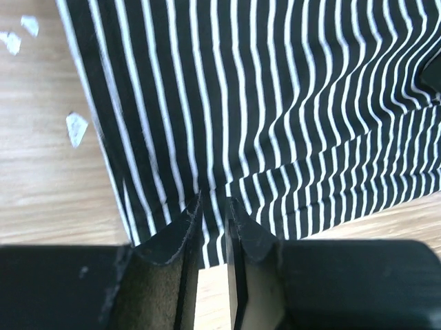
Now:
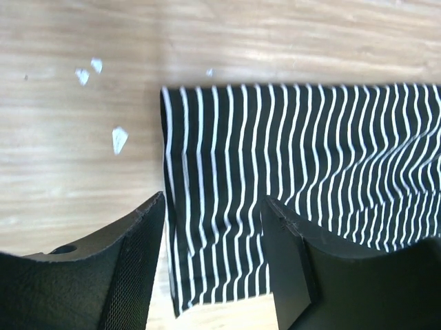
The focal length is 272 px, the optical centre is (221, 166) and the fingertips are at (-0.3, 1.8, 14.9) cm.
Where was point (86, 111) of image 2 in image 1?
[25, 92]
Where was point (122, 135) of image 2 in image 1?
[80, 123]
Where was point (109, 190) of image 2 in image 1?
[70, 193]
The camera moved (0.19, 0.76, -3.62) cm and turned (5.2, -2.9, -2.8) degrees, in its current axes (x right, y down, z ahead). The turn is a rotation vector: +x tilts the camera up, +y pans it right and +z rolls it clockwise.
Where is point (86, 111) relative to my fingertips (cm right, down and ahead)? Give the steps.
Same point in image 1: (25, 92)
Lens distortion: small
Corrected for the turn = (25, 92) rotated by (-5.2, 2.9, 2.8) degrees = (52, 111)
Shift in x = 52 - 86 = -34 px
Pixels from centre = 52 - 221 = -169 px
Depth = (focal length · move right - pixels from centre · move ahead) / shift = (272 · 0.19 - (-169) · (-3.62)) / (-34) = (51.68 - 611.78) / (-34) = -560.1 / (-34) = 16.5 cm
Right of the camera = (x - centre x) · depth / focal length = (86 - 221) · 16.5 / 272 = -8.2 cm
Down from the camera = (y - centre y) · depth / focal length = (111 - 166) · 16.5 / 272 = -3.3 cm
Offset = (right, down, depth) - fingertips = (-8.2, -3.3, 16.5) - (-0.3, 1.8, 14.9) = (-7.9, -5.1, 1.6) cm
Would closing now pinch that exact spot? no
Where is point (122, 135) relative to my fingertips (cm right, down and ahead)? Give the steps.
Same point in image 1: (80, 123)
Lens distortion: small
Corrected for the turn = (80, 123) rotated by (-5.2, 2.9, 2.8) degrees = (100, 142)
Shift in x = 100 - 122 = -22 px
Pixels from centre = 100 - 221 = -121 px
Depth = (focal length · move right - pixels from centre · move ahead) / shift = (272 · 0.19 - (-121) · (-3.62)) / (-22) = (51.68 - 438.02) / (-22) = -386.34 / (-22) = 17.6 cm
Right of the camera = (x - centre x) · depth / focal length = (122 - 221) · 17.6 / 272 = -6.4 cm
Down from the camera = (y - centre y) · depth / focal length = (135 - 166) · 17.6 / 272 = -2.0 cm
Offset = (right, down, depth) - fingertips = (-6.4, -2.0, 17.6) - (-0.3, 1.8, 14.9) = (-6.1, -3.8, 2.7) cm
Would closing now pinch that exact spot? no
